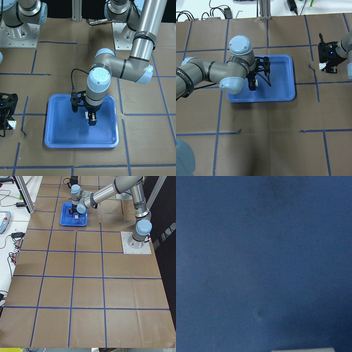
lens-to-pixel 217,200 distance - 6 inches
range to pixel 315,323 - 6 inches
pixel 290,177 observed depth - 6 inches
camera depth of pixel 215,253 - 6 inches
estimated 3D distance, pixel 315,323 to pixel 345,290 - 1 inch
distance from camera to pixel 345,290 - 6 inches
